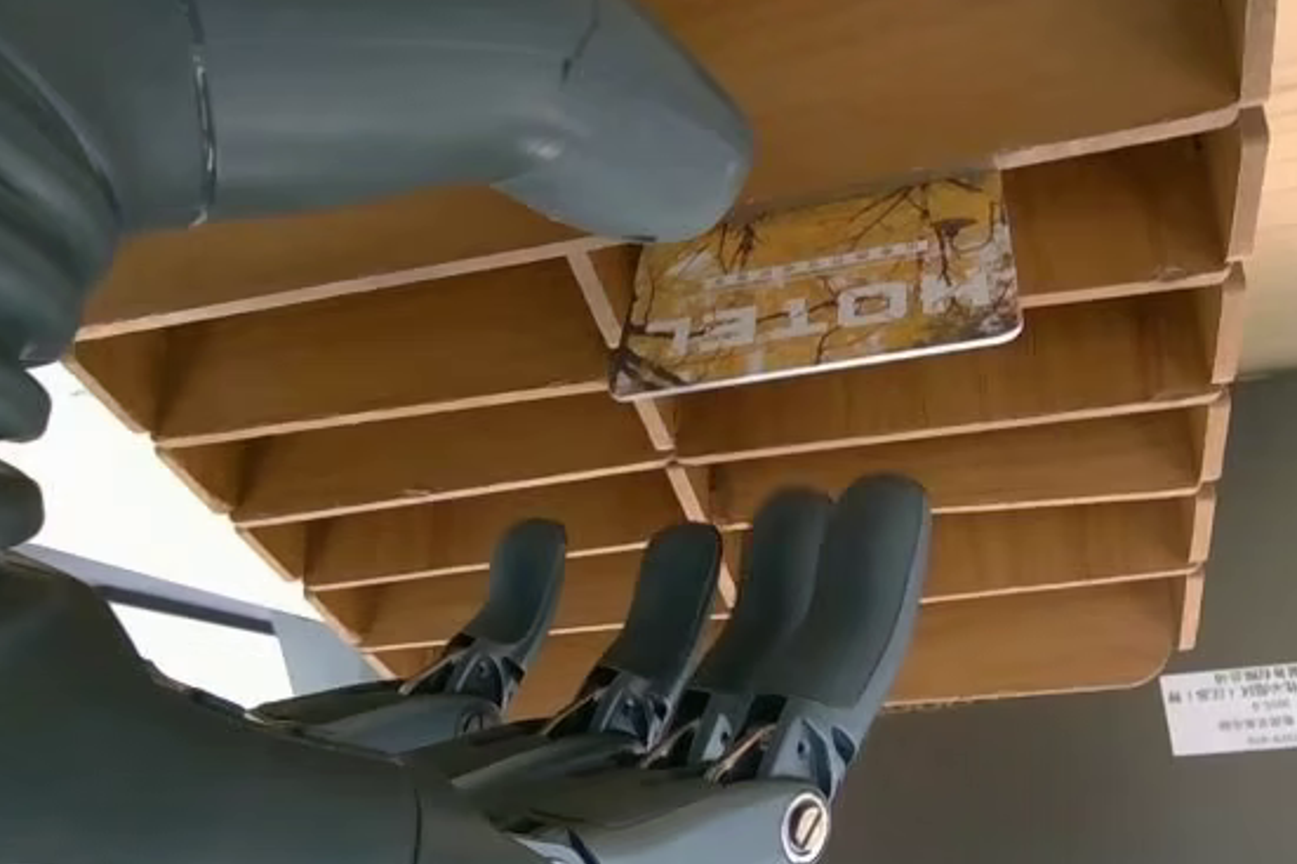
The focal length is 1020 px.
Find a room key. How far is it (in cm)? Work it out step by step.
Position in the image: (825, 288)
Edges: (627, 314), (1013, 253)
Span in the image = √((1013 - 627)² + (314 - 253)²) = 391 px
Real span ≈ 5.1 cm
Depth = focal length · real span / span in the image = 1020 · 5.1 / 391 = 13.3 cm
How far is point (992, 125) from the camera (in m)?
0.137
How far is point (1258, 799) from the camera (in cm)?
28.9
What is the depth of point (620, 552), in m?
0.215
